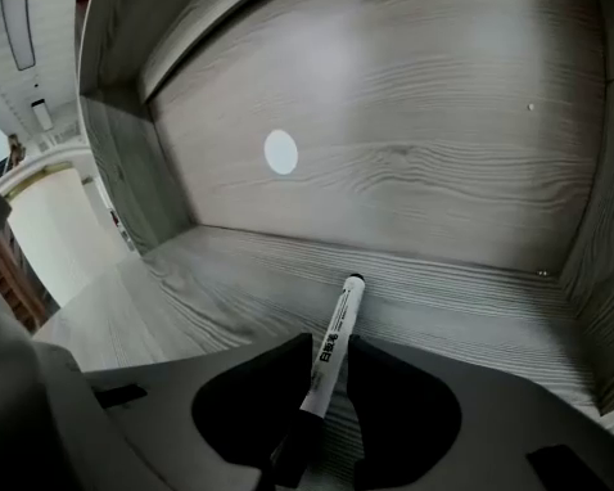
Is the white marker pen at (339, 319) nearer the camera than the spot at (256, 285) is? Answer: Yes
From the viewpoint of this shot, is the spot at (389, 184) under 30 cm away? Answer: Yes
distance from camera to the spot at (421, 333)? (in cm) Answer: 11.1
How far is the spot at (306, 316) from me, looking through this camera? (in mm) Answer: 148
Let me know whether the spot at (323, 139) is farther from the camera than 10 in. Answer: No
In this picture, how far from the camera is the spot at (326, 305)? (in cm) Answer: 15.3
